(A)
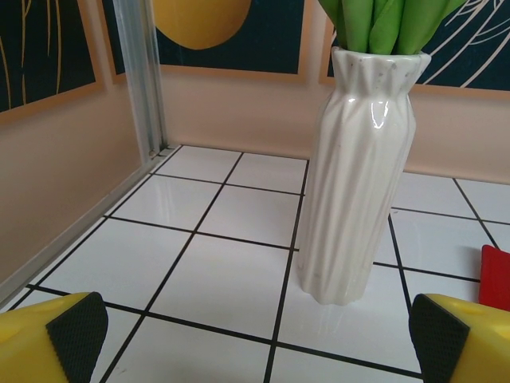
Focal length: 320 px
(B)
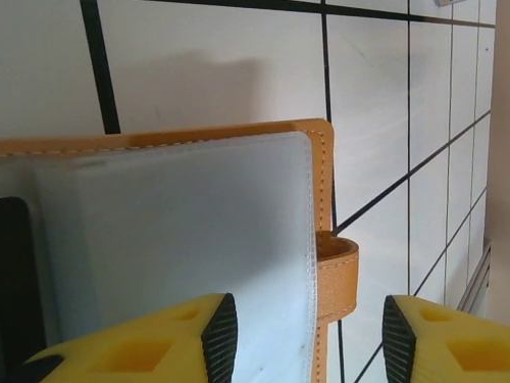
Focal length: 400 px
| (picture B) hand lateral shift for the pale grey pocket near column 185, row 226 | left: 0.027 m |
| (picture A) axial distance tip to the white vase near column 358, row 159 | 0.102 m |
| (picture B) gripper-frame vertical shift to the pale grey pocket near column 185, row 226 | up: 0.022 m |
